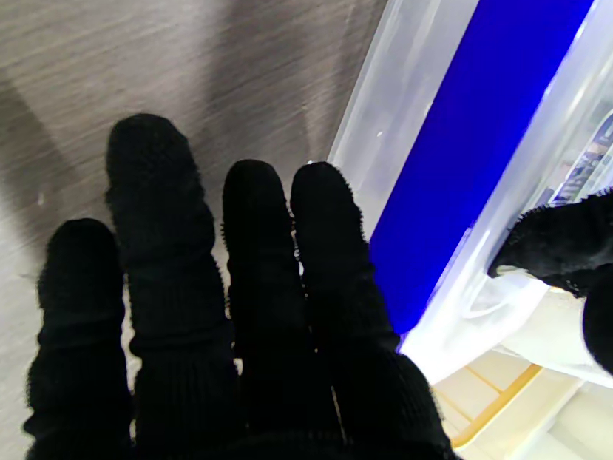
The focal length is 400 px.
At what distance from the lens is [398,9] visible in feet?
0.50

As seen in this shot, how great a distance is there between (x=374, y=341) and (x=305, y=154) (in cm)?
8.6

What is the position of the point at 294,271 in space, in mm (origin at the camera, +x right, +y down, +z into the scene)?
(-3, 11, 109)

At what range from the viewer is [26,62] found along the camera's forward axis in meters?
0.09

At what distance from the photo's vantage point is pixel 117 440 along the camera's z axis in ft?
0.29

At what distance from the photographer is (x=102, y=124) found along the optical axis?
10.5 cm

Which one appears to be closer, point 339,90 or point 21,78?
point 21,78

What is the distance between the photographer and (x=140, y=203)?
76 mm

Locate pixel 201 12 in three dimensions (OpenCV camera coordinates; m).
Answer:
(-0.029, -0.060, 0.107)

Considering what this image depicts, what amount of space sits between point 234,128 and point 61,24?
60 millimetres

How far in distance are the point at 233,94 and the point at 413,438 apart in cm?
10.7

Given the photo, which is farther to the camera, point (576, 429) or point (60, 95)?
point (576, 429)

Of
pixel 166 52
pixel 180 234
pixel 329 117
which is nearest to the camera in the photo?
pixel 180 234

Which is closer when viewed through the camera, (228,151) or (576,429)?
(228,151)

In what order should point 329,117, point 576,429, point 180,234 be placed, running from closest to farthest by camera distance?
point 180,234
point 329,117
point 576,429

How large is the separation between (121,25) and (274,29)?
0.05m

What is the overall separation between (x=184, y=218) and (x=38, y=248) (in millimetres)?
63

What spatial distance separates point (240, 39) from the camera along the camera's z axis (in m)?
0.12

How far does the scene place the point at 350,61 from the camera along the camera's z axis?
155 millimetres

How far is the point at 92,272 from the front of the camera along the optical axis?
92 millimetres

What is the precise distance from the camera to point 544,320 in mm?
544

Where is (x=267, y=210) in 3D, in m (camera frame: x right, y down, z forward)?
(-0.011, -0.005, 0.107)

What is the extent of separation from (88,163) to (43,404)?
0.06 meters
